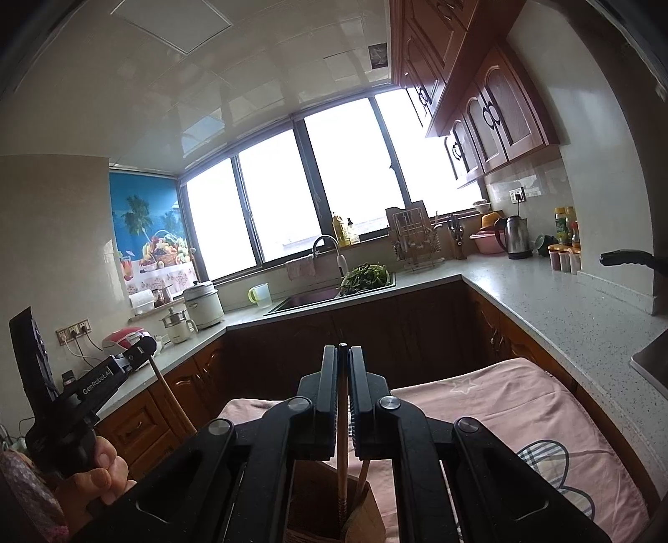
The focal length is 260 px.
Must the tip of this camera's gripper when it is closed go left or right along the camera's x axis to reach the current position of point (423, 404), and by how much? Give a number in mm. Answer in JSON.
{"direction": "right", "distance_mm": 173}

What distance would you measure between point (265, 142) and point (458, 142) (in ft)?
5.35

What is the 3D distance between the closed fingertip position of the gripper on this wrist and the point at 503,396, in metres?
0.45

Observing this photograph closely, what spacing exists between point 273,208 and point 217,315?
1039 millimetres

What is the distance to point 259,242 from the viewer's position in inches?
86.98

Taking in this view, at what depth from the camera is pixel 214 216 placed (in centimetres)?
223.6

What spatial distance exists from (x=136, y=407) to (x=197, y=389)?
0.42 metres

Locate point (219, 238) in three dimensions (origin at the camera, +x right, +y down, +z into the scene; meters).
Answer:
(-1.157, -0.468, 2.274)

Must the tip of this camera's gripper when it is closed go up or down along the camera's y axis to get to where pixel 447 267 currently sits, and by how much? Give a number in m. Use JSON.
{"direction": "up", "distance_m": 0.153}

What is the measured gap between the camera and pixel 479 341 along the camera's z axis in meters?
1.05

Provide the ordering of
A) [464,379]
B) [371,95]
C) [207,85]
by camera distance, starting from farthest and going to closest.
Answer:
[371,95] → [207,85] → [464,379]

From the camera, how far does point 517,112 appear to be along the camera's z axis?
1.915 ft

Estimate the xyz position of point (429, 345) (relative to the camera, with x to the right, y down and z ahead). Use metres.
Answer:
(0.488, 0.316, 1.306)

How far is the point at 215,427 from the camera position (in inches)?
2.40

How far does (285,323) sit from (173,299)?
1.22 metres

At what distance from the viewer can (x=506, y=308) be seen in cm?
66.5

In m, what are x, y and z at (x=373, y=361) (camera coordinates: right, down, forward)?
(0.190, 0.424, 1.402)

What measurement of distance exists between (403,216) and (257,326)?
113.0 cm

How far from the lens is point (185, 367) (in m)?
1.14

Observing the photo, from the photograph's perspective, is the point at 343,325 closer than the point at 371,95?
Yes

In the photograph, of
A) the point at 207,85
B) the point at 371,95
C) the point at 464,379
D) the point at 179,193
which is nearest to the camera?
the point at 464,379

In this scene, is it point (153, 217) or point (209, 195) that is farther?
point (209, 195)

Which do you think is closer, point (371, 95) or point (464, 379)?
point (464, 379)

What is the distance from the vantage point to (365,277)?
1543 mm

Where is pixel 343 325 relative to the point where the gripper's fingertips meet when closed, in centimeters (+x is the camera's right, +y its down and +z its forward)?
(2.3, 17.3, 125.1)

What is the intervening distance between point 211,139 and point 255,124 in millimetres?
415

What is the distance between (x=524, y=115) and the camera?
55.0cm
